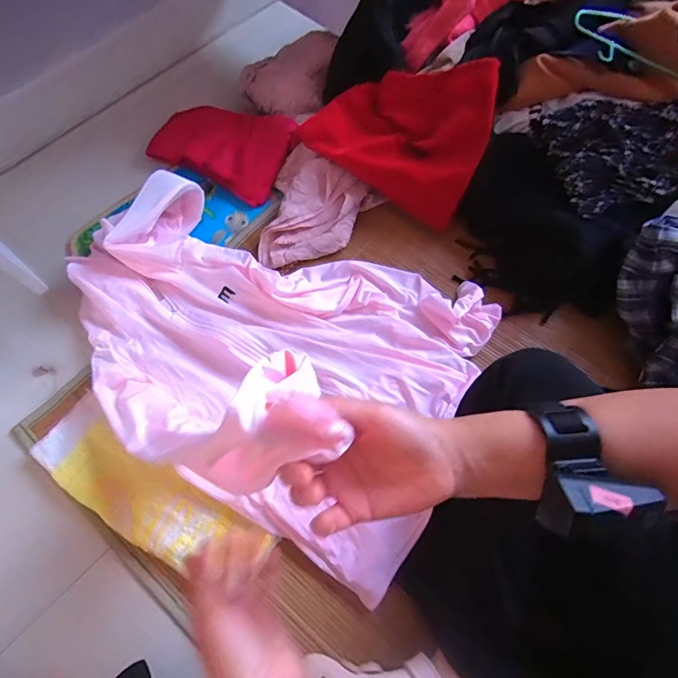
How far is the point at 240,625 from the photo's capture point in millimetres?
292

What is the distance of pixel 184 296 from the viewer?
63.6 cm

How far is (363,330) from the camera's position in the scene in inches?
24.15

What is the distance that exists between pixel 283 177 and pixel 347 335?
0.306 metres

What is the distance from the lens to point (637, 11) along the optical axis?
25.25 inches

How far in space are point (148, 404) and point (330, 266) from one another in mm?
325

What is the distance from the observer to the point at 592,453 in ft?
0.896

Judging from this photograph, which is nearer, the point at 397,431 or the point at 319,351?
the point at 397,431

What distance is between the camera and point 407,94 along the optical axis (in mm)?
636

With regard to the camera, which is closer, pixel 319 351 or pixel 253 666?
pixel 253 666

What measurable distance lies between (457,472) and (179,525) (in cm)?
38.7

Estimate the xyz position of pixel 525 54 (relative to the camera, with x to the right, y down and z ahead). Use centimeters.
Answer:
(27.4, -41.9, 61.9)

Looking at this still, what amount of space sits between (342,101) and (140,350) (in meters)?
0.495

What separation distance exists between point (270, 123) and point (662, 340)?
66.7 cm

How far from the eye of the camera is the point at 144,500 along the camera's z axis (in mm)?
530

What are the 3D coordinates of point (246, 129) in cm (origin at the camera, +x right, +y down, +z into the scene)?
(-15.9, -35.8, 71.8)

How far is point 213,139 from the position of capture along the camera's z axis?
2.382 feet

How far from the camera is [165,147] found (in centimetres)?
73.7

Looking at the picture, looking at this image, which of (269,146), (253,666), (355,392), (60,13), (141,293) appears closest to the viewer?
(253,666)

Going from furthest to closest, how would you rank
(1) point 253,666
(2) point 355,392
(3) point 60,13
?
(3) point 60,13
(2) point 355,392
(1) point 253,666

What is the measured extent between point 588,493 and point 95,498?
0.542 m

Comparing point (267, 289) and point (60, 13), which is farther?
point (60, 13)

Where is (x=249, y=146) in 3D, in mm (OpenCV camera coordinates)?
(-151, -324, 708)
